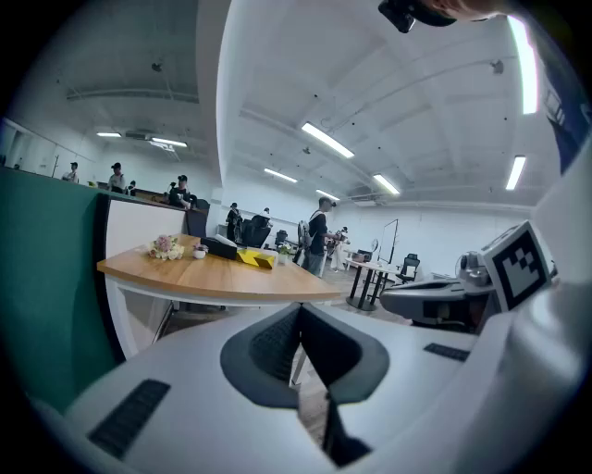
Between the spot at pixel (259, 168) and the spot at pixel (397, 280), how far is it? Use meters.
6.25

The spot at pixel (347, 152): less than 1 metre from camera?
no

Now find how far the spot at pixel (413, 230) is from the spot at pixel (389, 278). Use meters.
1.84

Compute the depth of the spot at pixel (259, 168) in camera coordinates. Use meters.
5.01

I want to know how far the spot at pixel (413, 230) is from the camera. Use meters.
3.94

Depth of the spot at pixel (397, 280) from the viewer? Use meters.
3.70

